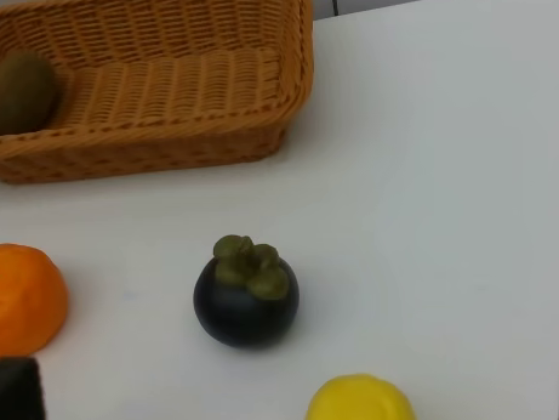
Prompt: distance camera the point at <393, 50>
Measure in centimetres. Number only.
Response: 63.5

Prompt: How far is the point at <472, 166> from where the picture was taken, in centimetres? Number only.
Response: 52.7

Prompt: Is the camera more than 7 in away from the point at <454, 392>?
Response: yes

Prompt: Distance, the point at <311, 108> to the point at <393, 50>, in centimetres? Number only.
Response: 9.9

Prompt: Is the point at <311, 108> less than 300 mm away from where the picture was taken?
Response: no

